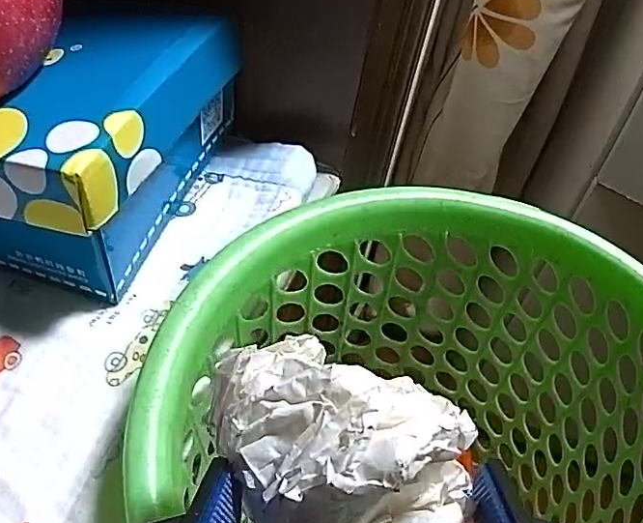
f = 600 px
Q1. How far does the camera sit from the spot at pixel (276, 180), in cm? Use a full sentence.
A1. The camera is separated from the spot at pixel (276, 180) by 33.4 cm.

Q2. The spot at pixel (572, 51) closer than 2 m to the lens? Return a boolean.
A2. True

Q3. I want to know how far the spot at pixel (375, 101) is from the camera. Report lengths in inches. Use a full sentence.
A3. The distance between the lens and the spot at pixel (375, 101) is 13.5 in.

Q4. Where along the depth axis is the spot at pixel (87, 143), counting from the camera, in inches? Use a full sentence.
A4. The spot at pixel (87, 143) is at a depth of 8.7 in.

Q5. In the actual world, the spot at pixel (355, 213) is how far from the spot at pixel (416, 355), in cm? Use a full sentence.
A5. The estimated distance from the spot at pixel (416, 355) to the spot at pixel (355, 213) is 11.8 cm.

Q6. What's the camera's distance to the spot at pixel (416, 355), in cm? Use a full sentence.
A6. The spot at pixel (416, 355) lies at roughly 34.7 cm from the camera.

